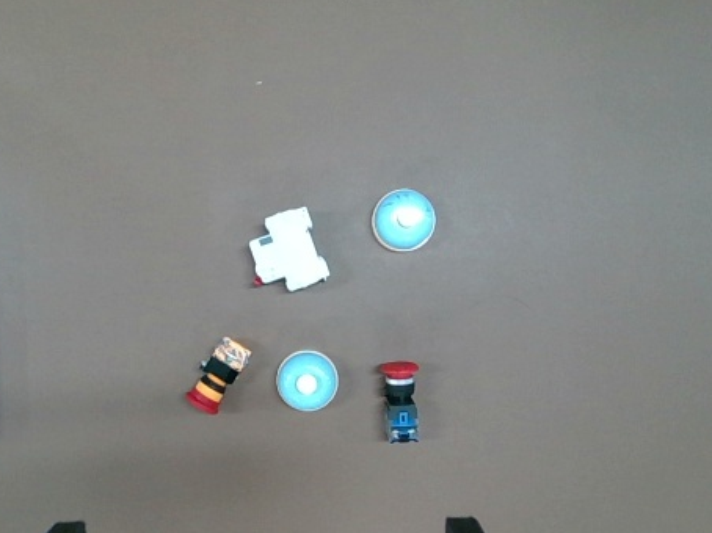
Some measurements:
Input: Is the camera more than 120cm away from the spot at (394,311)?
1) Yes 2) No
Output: 2
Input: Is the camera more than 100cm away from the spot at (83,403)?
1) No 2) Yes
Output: 1
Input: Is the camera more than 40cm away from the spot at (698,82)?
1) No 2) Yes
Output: 2
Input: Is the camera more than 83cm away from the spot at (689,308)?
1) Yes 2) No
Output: 2
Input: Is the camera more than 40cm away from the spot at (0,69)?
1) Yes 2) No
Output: 1
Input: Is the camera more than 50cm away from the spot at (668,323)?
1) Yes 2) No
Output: 1
